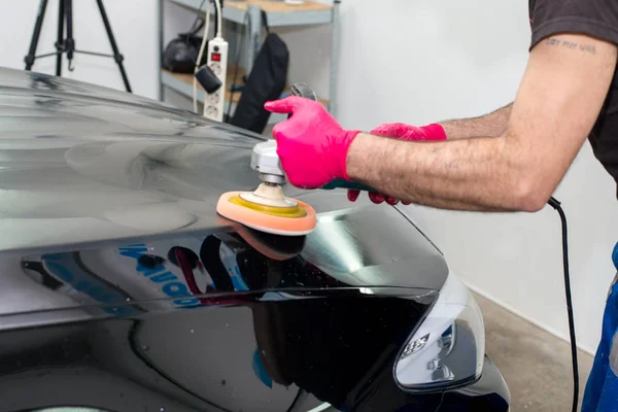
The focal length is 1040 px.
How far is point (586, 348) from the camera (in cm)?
288.8
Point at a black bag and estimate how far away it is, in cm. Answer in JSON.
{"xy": [263, 82], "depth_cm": 328.6}
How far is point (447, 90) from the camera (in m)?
3.124
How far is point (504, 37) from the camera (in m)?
2.885
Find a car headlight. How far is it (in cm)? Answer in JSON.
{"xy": [445, 344], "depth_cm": 158.2}
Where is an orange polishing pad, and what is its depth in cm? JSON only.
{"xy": [267, 216], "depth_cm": 145.3}
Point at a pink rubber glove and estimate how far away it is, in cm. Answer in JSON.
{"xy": [310, 142], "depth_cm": 148.2}
